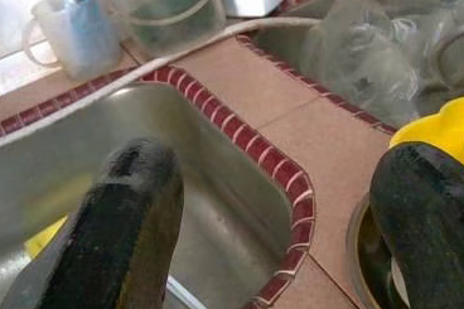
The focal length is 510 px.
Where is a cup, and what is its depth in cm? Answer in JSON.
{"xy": [77, 29], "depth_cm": 50.3}
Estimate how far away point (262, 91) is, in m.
0.436
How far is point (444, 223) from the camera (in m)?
0.077
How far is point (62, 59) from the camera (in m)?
0.523
